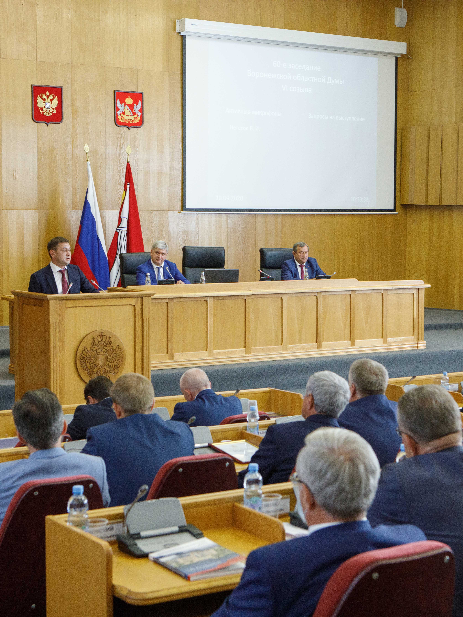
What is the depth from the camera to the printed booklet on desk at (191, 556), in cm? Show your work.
Edge pixels: (149, 555), (244, 561)
Real span across the line of sight ~ 26.1 cm
Apparent span = sqrt((244 - 149)**2 + (561 - 555)**2) = 95 px
Focal length ~ 900 px
Depth = focal length * real span / apparent span = 900 * 26.1 / 95 = 247.3 cm
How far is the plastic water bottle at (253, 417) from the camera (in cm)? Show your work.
Edge pixels: (253, 399), (252, 433)
Real span across the line of sight ~ 16.9 cm
Apparent span = sqrt((253 - 252)**2 + (433 - 399)**2) = 34 px
Depth = focal length * real span / apparent span = 900 * 16.9 / 34 = 447.4 cm
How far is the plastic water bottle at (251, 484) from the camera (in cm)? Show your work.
Edge pixels: (253, 463), (253, 509)
Real span across the line of sight ~ 14.8 cm
Apparent span = 509 - 463 = 46 px
Depth = focal length * real span / apparent span = 900 * 14.8 / 46 = 289.6 cm
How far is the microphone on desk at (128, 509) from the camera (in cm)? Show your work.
Edge pixels: (148, 487), (126, 532)
Real span across the line of sight ~ 14.9 cm
Apparent span = sqrt((148 - 126)**2 + (532 - 487)**2) = 50 px
Depth = focal length * real span / apparent span = 900 * 14.9 / 50 = 268.2 cm
